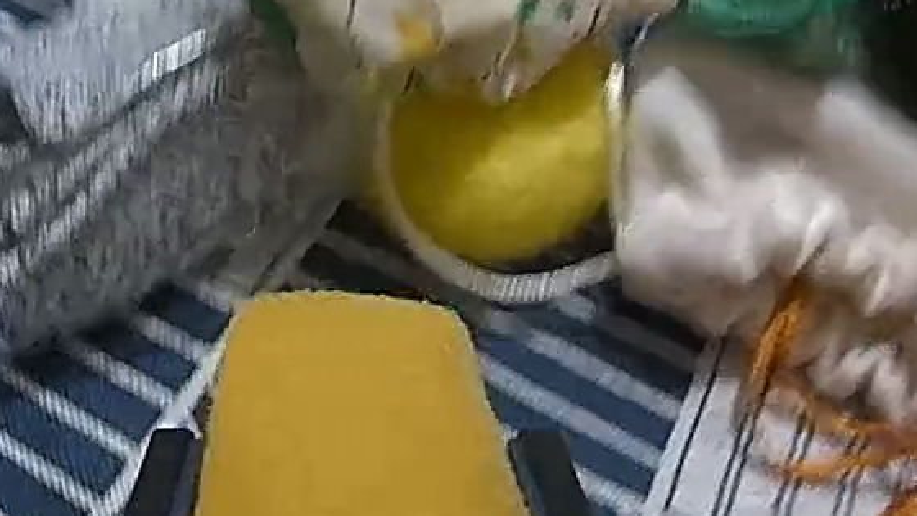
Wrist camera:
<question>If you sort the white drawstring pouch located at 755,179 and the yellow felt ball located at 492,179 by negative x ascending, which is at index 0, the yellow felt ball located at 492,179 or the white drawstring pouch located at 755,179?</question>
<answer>the white drawstring pouch</answer>
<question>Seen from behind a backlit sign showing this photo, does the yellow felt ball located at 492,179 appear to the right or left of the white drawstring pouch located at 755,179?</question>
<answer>right</answer>
